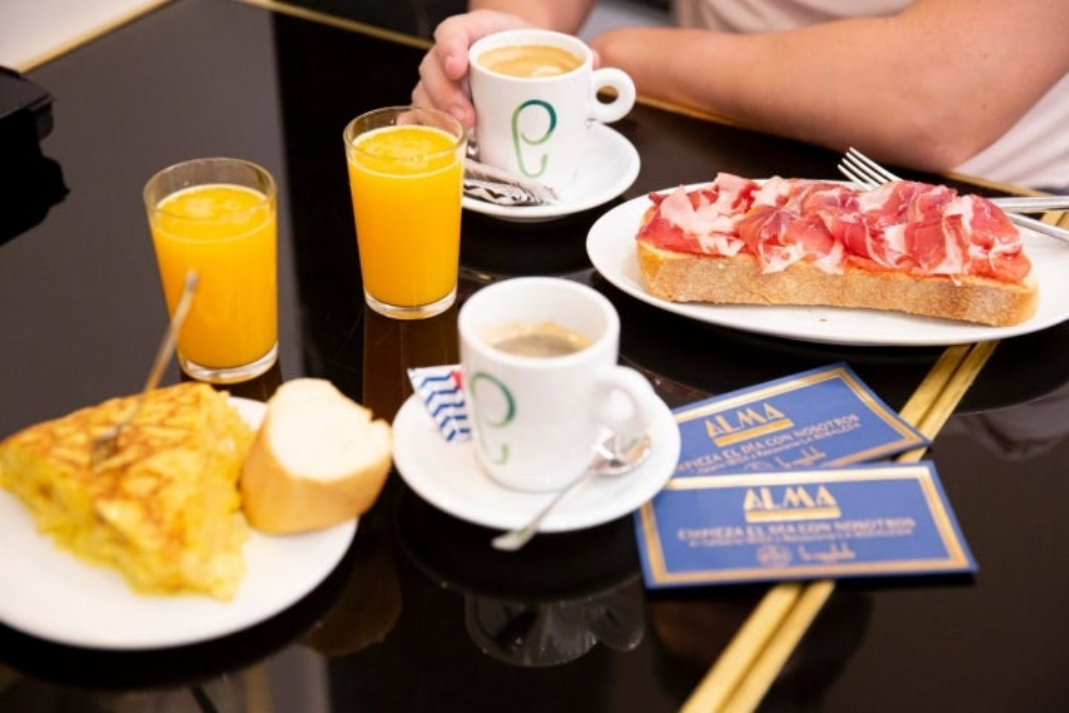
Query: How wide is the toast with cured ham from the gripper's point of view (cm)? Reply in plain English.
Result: Looks like 7 centimeters.
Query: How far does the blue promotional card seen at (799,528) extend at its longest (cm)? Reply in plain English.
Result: close to 15 centimeters
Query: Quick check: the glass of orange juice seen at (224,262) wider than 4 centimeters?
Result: Yes.
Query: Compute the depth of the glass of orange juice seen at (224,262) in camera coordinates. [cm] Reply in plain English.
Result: Maybe 87 centimeters.
